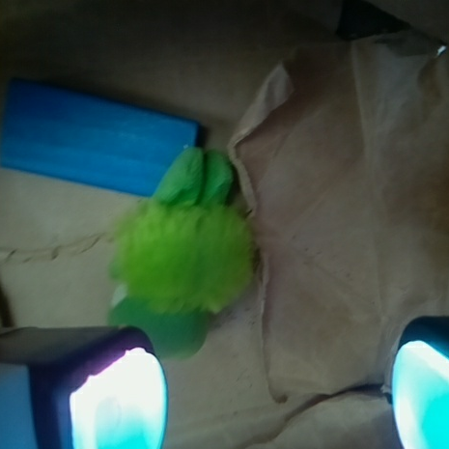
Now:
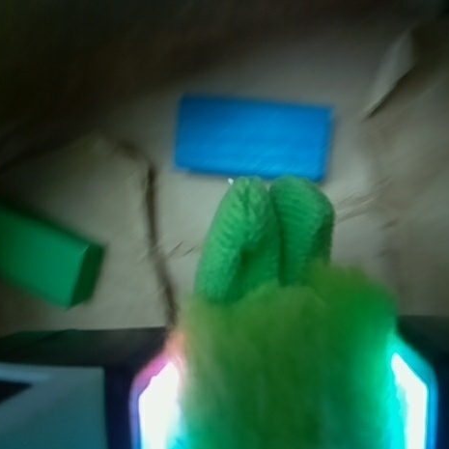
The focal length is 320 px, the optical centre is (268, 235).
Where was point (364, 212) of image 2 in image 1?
hidden
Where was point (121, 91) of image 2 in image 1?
out of view
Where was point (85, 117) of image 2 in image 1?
out of view
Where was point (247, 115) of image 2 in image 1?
[96, 116]
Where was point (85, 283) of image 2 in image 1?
out of view
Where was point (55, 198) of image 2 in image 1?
out of view
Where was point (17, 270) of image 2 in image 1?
out of view
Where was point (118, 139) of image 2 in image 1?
out of view
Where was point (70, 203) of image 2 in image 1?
out of view
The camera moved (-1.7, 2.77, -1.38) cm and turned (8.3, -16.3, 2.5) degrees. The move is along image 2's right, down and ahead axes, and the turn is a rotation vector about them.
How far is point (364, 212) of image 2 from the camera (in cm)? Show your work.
In image 1: hidden, so can't triangulate
Estimated depth ≈ 13.5 cm
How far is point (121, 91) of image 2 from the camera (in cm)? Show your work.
In image 1: out of view, so can't triangulate
Estimated depth ≈ 14.1 cm
